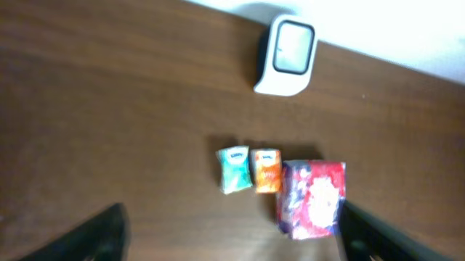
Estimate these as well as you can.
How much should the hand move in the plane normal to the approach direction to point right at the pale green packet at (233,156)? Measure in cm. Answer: Shift 0.1 cm to the right and 14.0 cm down.
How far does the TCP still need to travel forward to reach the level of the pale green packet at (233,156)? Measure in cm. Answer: About 26.7 cm, forward only.
